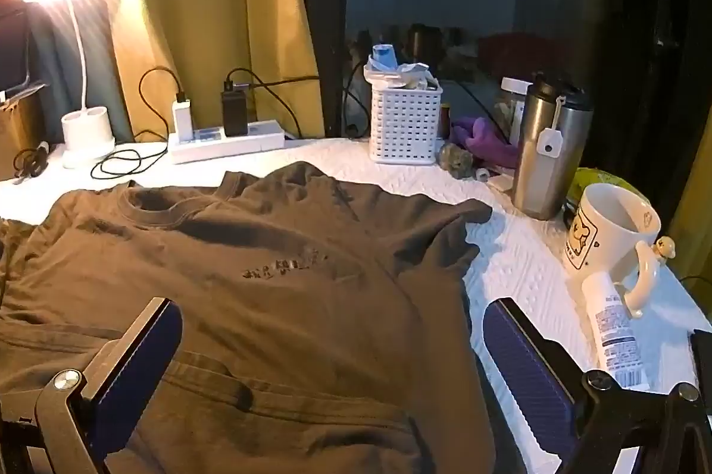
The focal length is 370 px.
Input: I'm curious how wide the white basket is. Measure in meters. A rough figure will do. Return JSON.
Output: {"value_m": 0.10}
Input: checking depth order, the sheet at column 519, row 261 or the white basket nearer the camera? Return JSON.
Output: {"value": "sheet"}
